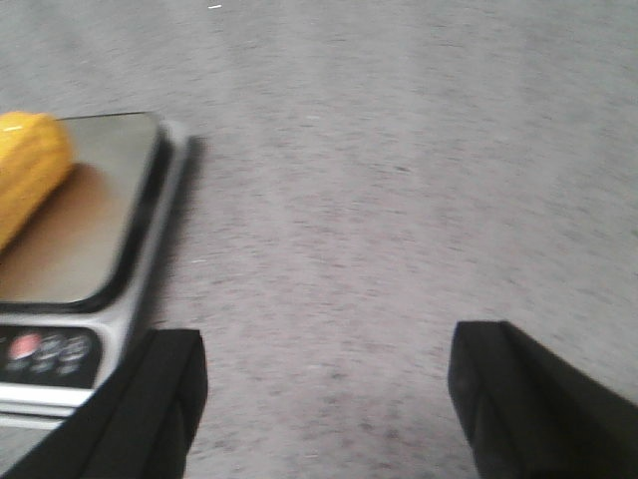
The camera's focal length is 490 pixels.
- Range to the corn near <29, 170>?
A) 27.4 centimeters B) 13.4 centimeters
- A
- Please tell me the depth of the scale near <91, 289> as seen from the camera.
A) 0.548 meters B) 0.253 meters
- B
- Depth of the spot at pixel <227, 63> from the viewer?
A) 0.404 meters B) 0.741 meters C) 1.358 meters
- A
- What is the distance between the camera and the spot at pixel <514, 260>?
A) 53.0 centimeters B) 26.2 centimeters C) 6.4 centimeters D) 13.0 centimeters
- B
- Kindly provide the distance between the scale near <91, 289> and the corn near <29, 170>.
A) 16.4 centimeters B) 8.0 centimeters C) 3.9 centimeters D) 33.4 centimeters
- B
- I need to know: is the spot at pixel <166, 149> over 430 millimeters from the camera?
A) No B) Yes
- A
